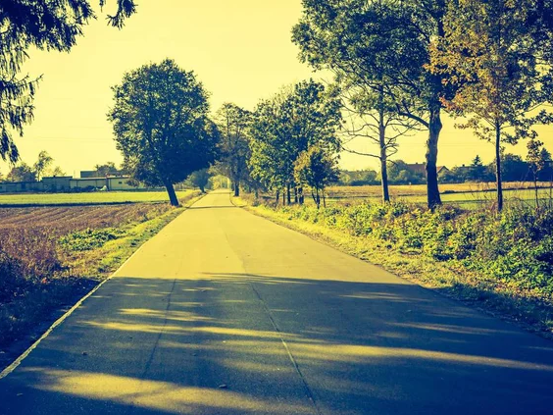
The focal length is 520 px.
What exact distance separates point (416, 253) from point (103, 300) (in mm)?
9206

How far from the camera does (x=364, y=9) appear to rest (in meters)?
23.4

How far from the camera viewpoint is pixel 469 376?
535 centimetres

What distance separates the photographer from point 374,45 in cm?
2309

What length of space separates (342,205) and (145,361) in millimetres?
24375

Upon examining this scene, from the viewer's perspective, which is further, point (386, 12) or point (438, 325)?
point (386, 12)

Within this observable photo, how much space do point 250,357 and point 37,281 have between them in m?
7.39

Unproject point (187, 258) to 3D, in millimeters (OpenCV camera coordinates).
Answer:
(-2748, 1579, 16177)

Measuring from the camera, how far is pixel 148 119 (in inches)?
2161

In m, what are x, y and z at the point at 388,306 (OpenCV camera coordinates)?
(1.88, 1.66, 8.70)

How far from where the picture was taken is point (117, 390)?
17.1 ft

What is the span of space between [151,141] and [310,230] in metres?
34.2

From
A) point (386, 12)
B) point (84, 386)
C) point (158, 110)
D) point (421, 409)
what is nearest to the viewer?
point (421, 409)

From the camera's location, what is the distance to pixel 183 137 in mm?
55857

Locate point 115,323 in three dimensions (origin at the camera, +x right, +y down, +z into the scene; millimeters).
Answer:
(-2519, 1807, 8168)

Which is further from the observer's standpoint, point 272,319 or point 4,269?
point 4,269

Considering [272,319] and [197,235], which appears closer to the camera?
[272,319]

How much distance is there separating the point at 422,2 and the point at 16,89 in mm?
16820

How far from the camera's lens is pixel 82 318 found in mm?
8579

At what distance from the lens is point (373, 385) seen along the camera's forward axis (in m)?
5.16

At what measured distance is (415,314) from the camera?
26.7 feet

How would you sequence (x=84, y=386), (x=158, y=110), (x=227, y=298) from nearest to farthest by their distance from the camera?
(x=84, y=386) → (x=227, y=298) → (x=158, y=110)

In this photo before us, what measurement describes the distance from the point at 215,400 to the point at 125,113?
2121 inches
